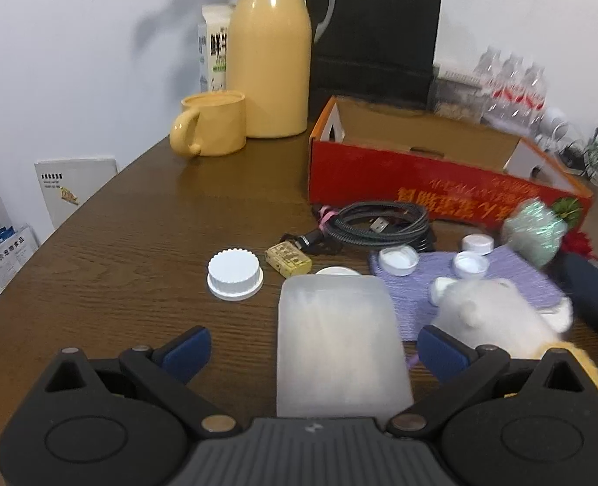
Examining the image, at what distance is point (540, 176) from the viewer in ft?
1.18

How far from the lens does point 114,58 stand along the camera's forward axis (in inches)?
26.51

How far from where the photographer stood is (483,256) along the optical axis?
0.855 ft

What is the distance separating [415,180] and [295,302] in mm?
190

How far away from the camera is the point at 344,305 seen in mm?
168

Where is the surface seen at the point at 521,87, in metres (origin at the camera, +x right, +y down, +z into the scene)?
(0.504, -0.361, 0.554)

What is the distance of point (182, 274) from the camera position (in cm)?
24.2

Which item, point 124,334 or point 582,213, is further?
point 582,213

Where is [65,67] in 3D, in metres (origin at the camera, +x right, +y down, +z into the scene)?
(-0.714, -0.530, 0.685)

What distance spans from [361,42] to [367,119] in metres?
0.19

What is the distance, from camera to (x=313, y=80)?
578 mm

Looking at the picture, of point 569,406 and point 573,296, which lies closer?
point 569,406

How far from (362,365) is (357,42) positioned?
0.58 metres

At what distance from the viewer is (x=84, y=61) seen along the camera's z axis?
67.5 cm

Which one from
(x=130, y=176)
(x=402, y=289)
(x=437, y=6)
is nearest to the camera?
(x=402, y=289)

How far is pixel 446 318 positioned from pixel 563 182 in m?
0.32

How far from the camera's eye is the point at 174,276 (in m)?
0.24

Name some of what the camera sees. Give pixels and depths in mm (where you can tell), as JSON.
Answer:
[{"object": "yellow jug", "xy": [274, 52], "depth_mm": 425}, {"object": "coiled black cable", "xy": [378, 223]}, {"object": "frosted plastic box", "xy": [339, 340], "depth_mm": 152}, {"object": "white lid", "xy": [234, 269], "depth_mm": 224}]
